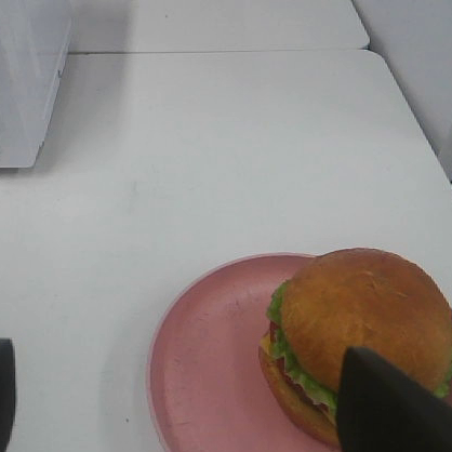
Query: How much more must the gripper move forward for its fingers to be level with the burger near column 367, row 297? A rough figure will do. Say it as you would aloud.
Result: seventeen centimetres
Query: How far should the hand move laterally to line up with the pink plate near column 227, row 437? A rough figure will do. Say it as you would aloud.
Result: right by three centimetres
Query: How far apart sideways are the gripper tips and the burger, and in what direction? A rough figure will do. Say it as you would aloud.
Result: right by ten centimetres
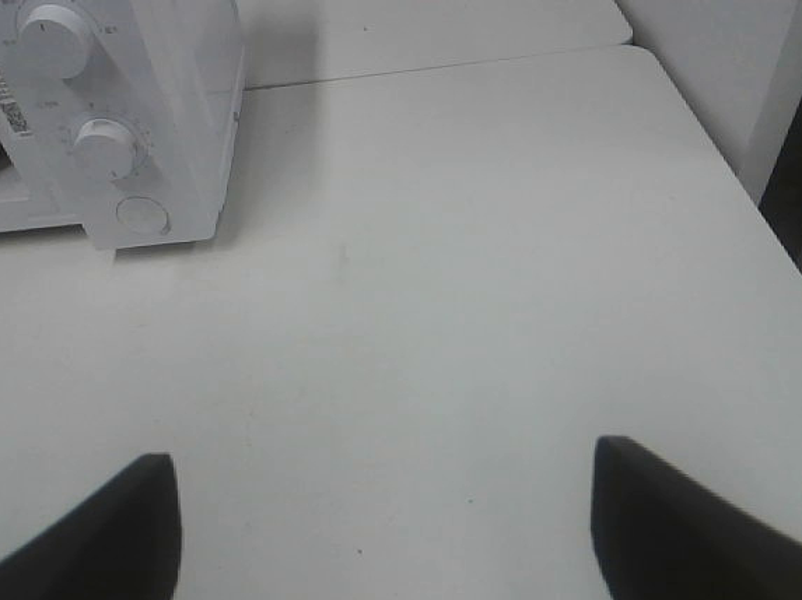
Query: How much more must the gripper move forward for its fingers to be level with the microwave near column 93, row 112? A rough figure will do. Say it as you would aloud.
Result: thirty-seven centimetres
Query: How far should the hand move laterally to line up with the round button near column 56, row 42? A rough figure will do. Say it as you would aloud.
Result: left by eighteen centimetres
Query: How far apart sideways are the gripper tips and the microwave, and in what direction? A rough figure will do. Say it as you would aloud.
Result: left by eighteen centimetres
